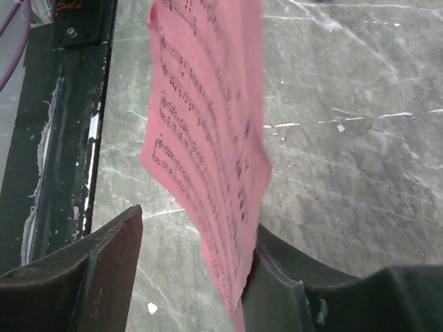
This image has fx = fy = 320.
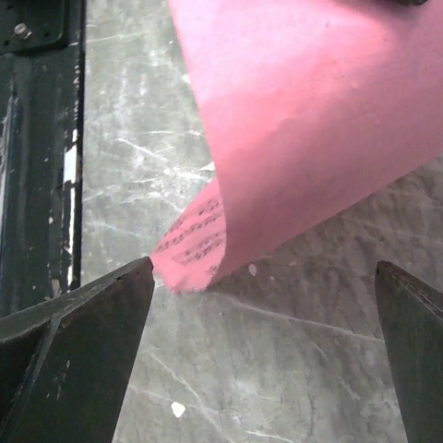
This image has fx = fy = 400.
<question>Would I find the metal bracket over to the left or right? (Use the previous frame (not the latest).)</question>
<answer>left</answer>
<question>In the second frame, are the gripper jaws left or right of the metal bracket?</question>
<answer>right</answer>
